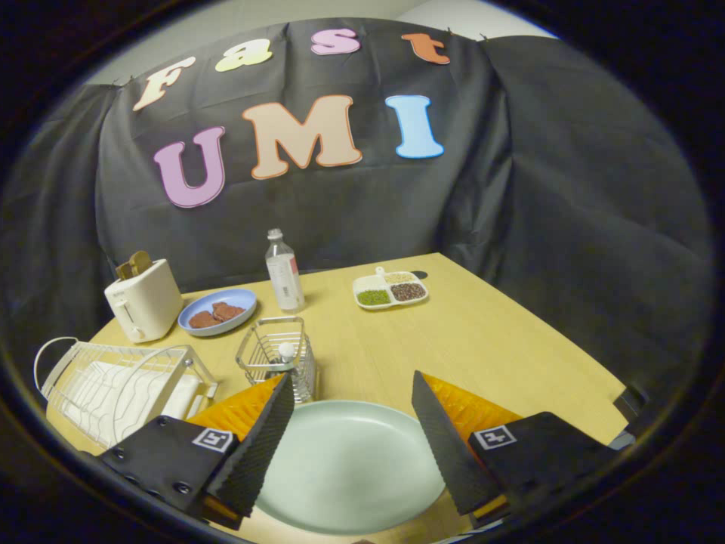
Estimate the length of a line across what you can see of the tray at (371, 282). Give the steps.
True span ≈ 16.4 cm
Edge pixels: (352, 292), (420, 281)
Span in pixels = √((420 − 352)² + (292 − 281)²) = 69 px
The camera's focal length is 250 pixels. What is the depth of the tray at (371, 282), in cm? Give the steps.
Distance from the camera = focal length × true span ÷ span in pixels = 250 × 16.4 ÷ 69 = 59.4 cm
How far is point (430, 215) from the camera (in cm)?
83.3
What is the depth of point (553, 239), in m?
0.674
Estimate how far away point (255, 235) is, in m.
0.792
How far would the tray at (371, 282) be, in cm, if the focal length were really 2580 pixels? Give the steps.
Distance from the camera = focal length × true span ÷ span in pixels = 2580 × 16.4 ÷ 69 = 613.2 cm
